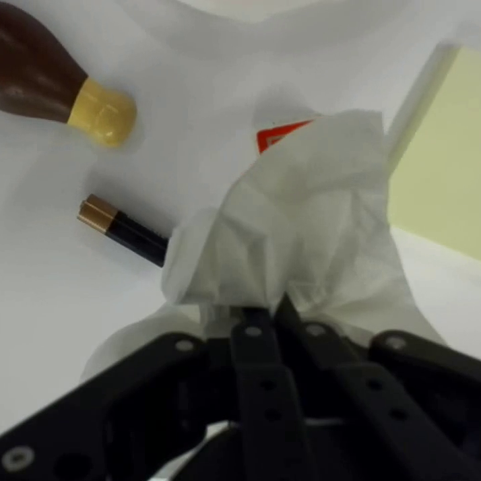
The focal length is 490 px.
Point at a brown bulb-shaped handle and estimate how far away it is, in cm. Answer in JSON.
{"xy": [21, 63], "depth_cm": 20.6}
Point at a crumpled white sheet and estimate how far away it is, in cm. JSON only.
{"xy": [314, 229], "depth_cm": 14.9}
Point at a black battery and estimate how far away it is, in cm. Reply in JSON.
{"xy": [133, 232], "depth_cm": 23.3}
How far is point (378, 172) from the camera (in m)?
0.151
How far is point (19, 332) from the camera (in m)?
0.271
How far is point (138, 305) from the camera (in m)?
0.259
